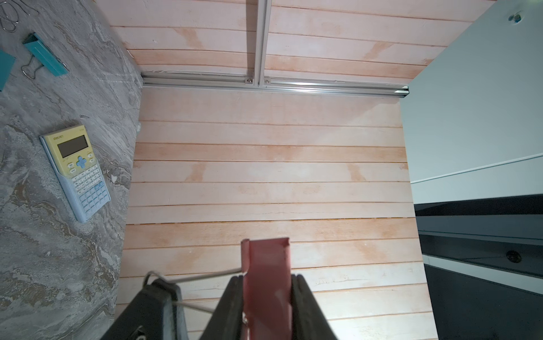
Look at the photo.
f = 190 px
To reach the blue binder clip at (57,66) from the image centre, should the gripper move away from or towards the image's left edge?
a. towards
b. away from
Answer: a. towards
The yellow-and-blue calculator never gets reached by a sideways scan starting at the image centre if the scan goes which way, right or left?
a. right
b. left
Answer: a. right
